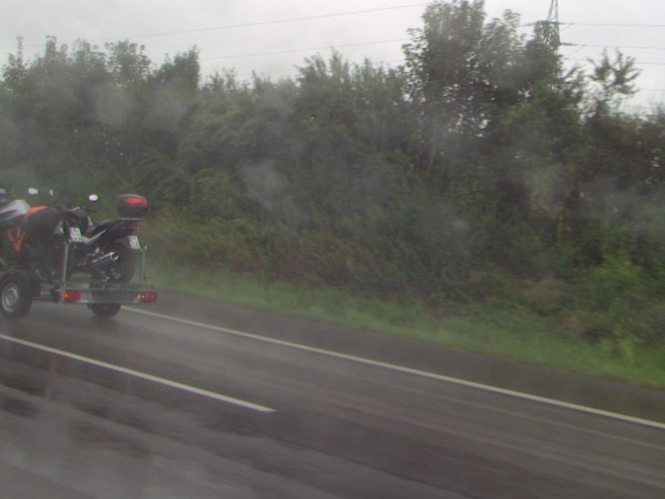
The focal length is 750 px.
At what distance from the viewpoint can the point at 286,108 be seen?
24.0 meters

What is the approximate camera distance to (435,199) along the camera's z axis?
72.1ft

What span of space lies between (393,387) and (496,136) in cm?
1441

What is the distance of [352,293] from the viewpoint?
731 inches

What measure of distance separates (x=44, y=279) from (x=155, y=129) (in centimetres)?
1752

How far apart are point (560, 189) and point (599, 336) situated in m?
5.89

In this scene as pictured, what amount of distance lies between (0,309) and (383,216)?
37.3ft

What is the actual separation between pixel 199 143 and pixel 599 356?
1561cm

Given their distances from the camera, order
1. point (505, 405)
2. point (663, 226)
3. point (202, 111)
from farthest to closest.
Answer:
point (202, 111) > point (663, 226) > point (505, 405)

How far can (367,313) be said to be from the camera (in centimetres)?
1642

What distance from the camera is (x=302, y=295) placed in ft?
57.5

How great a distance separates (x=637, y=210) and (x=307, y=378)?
46.3ft

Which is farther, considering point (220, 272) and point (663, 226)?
point (220, 272)

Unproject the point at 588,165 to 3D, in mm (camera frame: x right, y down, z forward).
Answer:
(6767, -2123, 20012)

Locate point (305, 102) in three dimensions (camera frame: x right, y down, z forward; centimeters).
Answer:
(-87, -458, 2428)

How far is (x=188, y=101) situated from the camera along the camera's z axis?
26223 mm

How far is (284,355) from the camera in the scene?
32.0 ft

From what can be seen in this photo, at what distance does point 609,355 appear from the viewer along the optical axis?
1464 cm

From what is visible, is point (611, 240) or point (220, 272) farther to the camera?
point (220, 272)

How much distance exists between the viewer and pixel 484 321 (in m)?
16.7

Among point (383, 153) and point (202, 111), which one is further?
point (202, 111)

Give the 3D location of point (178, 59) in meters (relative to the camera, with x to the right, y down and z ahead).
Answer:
(-5.75, -6.81, 27.94)

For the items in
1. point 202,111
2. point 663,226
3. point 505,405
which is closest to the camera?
point 505,405
